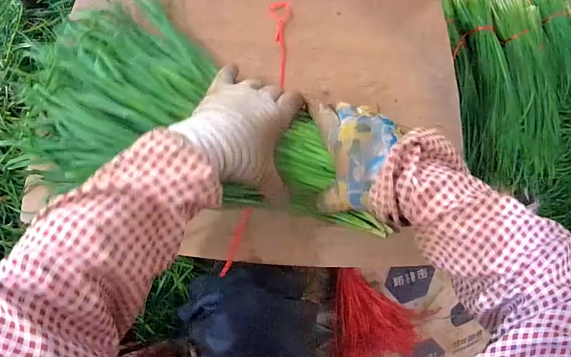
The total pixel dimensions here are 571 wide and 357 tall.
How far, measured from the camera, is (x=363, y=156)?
0.33 metres

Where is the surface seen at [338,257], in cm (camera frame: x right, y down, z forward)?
(6.4, 9.6, 42.1)

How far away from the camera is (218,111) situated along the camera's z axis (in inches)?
12.43

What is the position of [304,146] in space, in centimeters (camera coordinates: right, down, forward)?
(1.9, -3.2, 35.9)

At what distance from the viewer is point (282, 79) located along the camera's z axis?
0.44 meters

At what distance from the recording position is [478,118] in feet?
2.34

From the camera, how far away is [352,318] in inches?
29.62

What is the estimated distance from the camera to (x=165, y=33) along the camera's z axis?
40.6cm

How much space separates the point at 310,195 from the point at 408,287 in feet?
1.86

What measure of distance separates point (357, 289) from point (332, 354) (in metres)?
0.17

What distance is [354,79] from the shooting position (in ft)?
1.47

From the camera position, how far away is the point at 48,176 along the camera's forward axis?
383 millimetres

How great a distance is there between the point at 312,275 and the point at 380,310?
0.18 metres

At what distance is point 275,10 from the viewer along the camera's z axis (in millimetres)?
450

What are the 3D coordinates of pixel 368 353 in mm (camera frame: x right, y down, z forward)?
(200, 416, 748)
